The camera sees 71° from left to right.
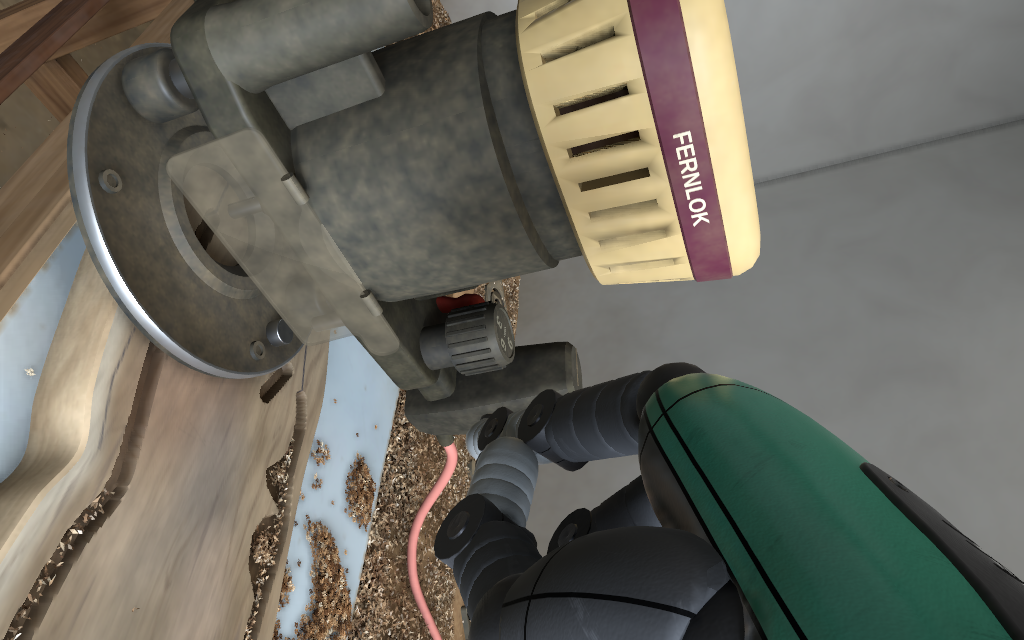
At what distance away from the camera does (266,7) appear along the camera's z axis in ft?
0.836

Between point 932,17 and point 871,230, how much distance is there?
2.677ft

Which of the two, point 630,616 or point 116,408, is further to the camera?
point 116,408

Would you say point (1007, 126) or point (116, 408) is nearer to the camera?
point (116, 408)

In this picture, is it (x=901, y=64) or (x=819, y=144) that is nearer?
(x=901, y=64)

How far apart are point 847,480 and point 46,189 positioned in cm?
38.8

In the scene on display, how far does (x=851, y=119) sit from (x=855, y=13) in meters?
0.468

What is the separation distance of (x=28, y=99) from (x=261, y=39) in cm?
123.2

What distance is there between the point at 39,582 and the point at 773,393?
252.5cm

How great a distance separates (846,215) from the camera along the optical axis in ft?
9.715

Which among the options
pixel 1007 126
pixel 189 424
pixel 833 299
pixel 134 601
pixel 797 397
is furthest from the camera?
pixel 1007 126

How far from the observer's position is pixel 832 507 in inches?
3.60

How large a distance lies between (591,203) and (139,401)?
0.688ft

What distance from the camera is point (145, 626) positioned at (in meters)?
0.281

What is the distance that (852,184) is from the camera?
3068 millimetres

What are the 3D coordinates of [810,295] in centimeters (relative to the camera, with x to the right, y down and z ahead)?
(115.2, -9.5, 275.0)

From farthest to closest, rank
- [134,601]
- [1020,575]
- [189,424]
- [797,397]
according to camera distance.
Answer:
[797,397]
[1020,575]
[189,424]
[134,601]

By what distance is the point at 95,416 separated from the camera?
0.913 ft

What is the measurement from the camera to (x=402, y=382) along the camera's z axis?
1.253 feet

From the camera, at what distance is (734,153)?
25.9cm

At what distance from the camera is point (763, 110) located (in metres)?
3.018

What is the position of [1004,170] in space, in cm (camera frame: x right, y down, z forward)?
(195.3, -59.3, 282.8)

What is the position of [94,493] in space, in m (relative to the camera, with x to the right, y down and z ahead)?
(-0.159, 0.066, 0.271)
